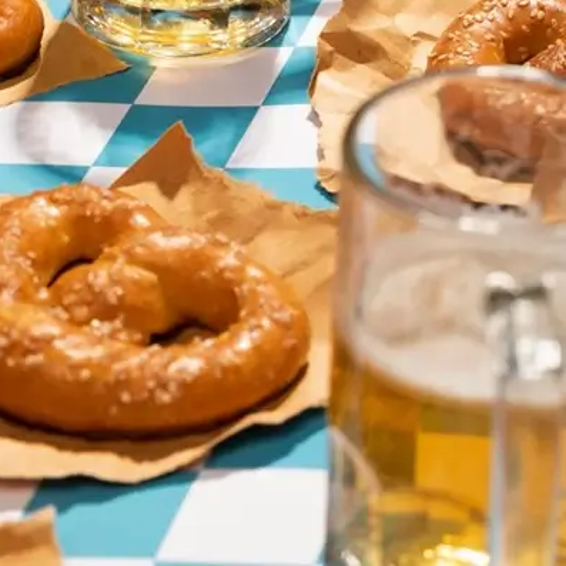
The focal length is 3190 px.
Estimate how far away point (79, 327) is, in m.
0.918
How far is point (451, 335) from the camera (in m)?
0.792
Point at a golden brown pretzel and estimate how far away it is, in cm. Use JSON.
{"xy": [114, 320], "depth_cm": 92.2}
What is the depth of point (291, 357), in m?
0.911
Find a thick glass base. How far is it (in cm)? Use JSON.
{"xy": [183, 23], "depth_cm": 109.4}
